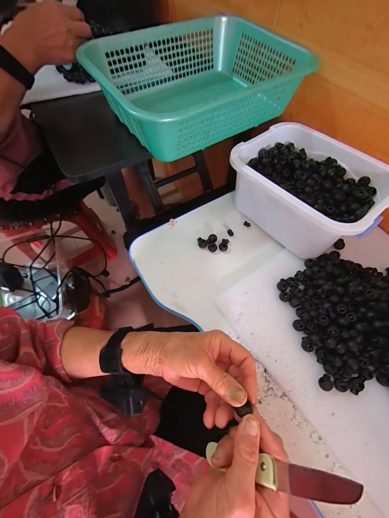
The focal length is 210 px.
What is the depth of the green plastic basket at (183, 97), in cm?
43.0
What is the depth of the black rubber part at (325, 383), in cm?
29.9
